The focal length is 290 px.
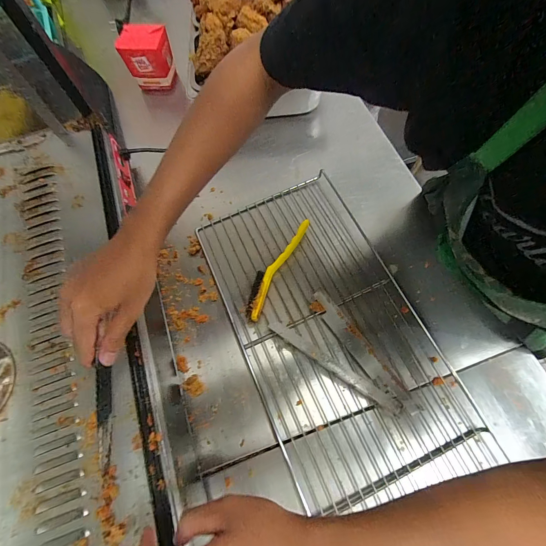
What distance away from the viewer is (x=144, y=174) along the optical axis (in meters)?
0.697

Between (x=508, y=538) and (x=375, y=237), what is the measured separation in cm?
45.6

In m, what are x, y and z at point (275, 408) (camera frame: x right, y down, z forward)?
(0.005, 0.224, 0.487)

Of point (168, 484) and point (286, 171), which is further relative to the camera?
point (286, 171)

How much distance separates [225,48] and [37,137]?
40.3 centimetres

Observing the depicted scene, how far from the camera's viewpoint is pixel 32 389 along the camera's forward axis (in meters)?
0.388

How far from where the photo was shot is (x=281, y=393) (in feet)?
1.625

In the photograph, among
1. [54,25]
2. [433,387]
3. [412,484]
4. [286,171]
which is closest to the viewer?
[412,484]

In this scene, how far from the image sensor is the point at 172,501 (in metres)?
0.332

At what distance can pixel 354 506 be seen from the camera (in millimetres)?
422

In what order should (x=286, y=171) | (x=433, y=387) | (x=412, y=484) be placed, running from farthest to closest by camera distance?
(x=286, y=171)
(x=433, y=387)
(x=412, y=484)

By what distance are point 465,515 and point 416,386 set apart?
0.868 feet

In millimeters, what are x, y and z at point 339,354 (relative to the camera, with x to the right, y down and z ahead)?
(115, 139, 501)

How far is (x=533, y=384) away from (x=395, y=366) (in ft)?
0.729

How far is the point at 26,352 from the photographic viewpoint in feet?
1.336

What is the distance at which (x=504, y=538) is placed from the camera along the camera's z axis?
0.730 ft

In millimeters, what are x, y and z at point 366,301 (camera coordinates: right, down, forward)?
(172, 53, 537)

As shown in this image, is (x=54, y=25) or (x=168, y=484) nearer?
(x=168, y=484)

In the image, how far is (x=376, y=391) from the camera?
476 mm

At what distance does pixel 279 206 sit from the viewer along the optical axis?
24.72 inches

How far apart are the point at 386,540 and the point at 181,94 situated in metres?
0.905

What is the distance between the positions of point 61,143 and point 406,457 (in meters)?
0.798

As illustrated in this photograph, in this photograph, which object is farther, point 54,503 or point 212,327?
point 212,327
